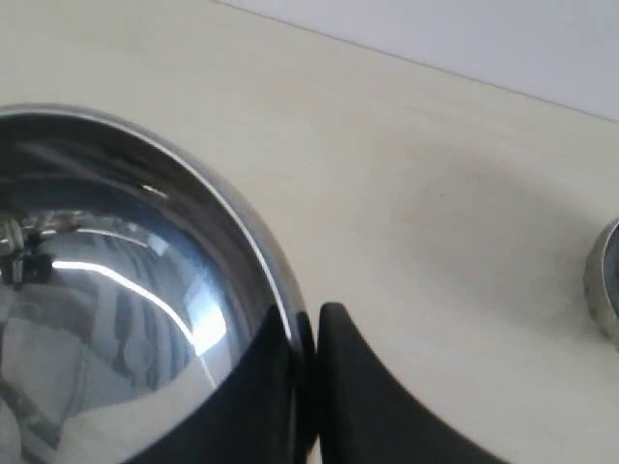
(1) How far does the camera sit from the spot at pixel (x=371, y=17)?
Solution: 452 mm.
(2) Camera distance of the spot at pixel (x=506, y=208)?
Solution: 436 mm.
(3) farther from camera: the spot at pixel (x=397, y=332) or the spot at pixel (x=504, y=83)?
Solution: The spot at pixel (x=504, y=83).
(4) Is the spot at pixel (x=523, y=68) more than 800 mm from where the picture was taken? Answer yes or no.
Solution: No.
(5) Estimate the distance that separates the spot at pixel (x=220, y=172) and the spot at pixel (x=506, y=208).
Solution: 264 mm.
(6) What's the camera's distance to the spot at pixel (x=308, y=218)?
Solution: 428 mm.
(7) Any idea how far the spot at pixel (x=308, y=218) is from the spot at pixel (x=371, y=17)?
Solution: 200 mm.
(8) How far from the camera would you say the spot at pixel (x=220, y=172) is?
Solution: 442 mm.
